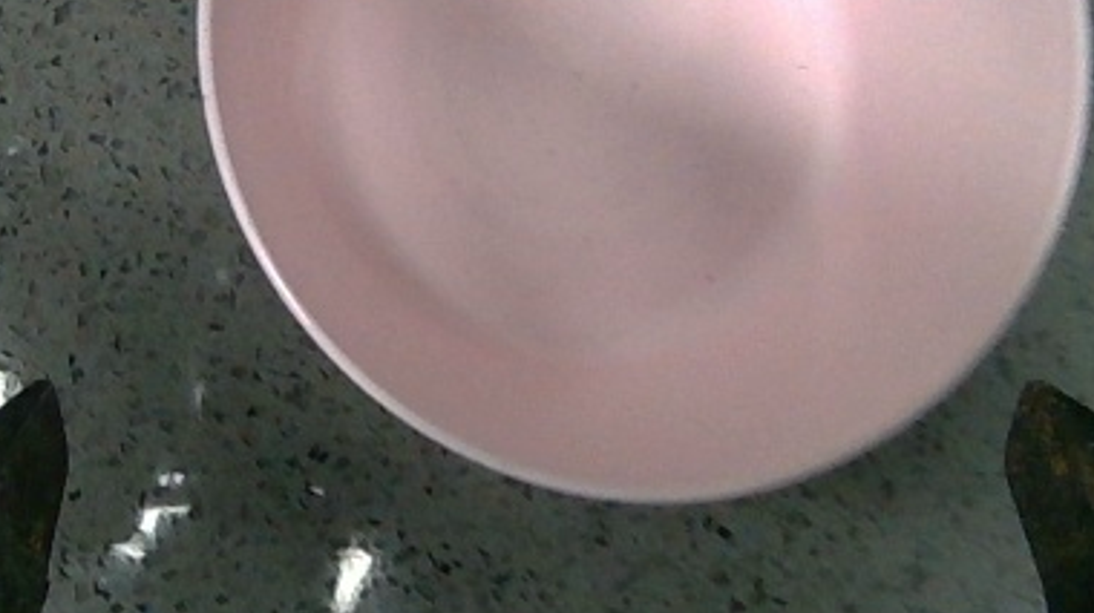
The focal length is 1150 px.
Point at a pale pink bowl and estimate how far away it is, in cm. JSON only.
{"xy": [646, 38], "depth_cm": 19.3}
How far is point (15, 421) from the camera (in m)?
0.092
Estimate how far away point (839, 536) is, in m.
0.191
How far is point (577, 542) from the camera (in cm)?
18.5
